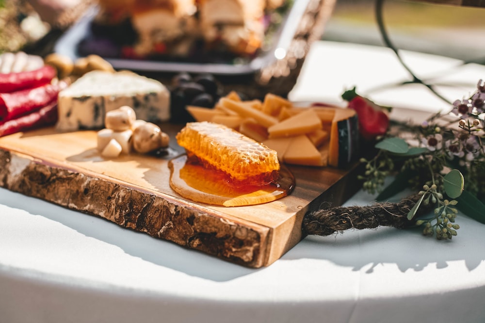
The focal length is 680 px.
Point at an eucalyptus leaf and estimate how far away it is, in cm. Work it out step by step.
Position in the image: (395, 186)
Edge pixels: (378, 200), (410, 172)
Size in pixels = √((410 - 378)² + (200 - 172)²) = 43 px
Real size ≈ 3.6 cm
Depth = focal length × real size / size in pixels = 680 × 3.6 / 43 = 56.9 cm
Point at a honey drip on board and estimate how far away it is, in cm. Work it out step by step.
Position in the image: (220, 188)
Edge pixels: (170, 179), (288, 192)
Size in pixels = √((288 - 170)² + (192 - 179)²) = 119 px
Real size ≈ 9.0 cm
Depth = focal length × real size / size in pixels = 680 × 9.0 / 119 = 51.4 cm
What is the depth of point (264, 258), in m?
0.464
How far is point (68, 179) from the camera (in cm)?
53.0
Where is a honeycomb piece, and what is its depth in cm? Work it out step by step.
Position in the image: (229, 151)
Edge pixels: (180, 131), (278, 172)
Size in pixels = √((278 - 180)² + (172 - 131)²) = 106 px
Real size ≈ 8.1 cm
Depth = focal length × real size / size in pixels = 680 × 8.1 / 106 = 52.0 cm
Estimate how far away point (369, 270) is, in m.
0.465
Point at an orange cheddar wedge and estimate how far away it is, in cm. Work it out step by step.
Position in the image: (248, 112)
Edge pixels: (219, 99), (276, 123)
Size in pixels = √((276 - 219)² + (123 - 99)²) = 62 px
Real size ≈ 5.4 cm
Depth = focal length × real size / size in pixels = 680 × 5.4 / 62 = 59.2 cm
